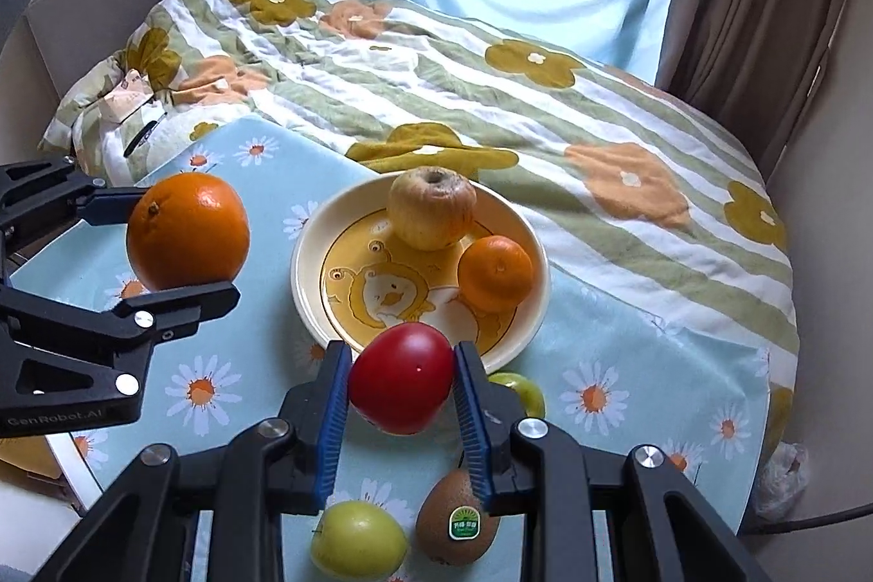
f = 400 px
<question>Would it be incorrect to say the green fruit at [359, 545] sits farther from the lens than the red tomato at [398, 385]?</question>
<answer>no</answer>
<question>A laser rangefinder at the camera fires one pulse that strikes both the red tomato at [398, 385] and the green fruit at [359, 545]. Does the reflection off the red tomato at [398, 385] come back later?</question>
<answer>no</answer>
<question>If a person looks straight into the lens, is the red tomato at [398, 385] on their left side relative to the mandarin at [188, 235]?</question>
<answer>yes</answer>
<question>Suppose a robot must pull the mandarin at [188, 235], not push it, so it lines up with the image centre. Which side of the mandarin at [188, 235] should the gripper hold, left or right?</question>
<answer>right</answer>
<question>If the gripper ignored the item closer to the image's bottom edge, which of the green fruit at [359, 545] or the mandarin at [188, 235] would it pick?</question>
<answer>the mandarin</answer>
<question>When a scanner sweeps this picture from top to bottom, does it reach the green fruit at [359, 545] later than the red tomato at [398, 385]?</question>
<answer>yes</answer>
